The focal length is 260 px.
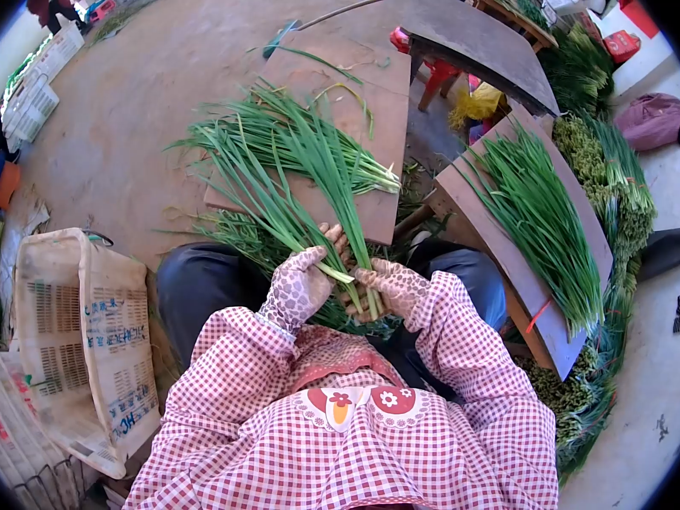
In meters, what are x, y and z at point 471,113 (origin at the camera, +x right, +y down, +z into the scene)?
(0.569, -0.602, 0.894)

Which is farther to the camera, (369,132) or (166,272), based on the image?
(369,132)

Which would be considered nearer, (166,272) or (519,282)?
(166,272)

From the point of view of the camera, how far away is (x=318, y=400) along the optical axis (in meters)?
0.25

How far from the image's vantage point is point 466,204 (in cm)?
43.3

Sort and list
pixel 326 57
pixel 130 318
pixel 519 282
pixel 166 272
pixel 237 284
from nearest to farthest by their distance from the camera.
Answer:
pixel 166 272
pixel 237 284
pixel 519 282
pixel 326 57
pixel 130 318

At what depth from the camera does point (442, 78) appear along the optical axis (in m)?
0.71

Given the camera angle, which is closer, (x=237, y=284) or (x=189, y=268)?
(x=189, y=268)

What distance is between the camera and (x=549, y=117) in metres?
0.81

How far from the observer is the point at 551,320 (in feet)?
1.37

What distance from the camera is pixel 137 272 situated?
2.108ft

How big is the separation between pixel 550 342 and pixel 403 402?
0.42 metres

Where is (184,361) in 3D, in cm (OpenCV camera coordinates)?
(-22.0, 15.2, 30.1)

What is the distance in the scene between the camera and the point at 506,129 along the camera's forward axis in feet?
1.61

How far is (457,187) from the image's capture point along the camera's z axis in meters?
0.43

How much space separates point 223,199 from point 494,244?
1.629 ft

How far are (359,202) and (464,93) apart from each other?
91.8 centimetres

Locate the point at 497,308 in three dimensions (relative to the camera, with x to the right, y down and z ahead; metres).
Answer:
(0.264, 0.088, 0.374)

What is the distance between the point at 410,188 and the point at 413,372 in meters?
0.67

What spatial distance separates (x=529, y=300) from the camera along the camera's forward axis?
41.9cm

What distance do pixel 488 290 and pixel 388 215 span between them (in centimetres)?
21.8

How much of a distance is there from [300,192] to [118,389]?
69.9cm

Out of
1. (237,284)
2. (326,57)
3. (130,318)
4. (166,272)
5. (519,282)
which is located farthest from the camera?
(130,318)
